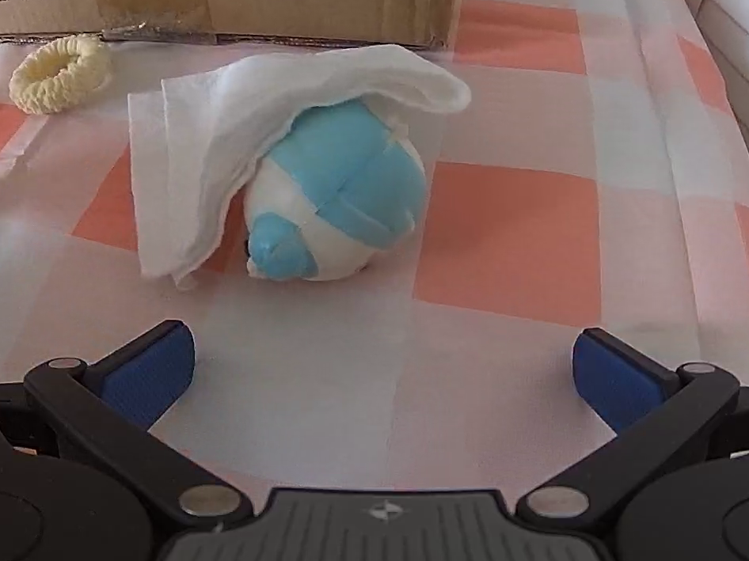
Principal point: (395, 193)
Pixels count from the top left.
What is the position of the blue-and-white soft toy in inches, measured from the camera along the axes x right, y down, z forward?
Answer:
(-0.4, 0.0, 5.4)
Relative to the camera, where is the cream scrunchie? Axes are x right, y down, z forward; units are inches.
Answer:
(-5.1, -1.8, 8.0)
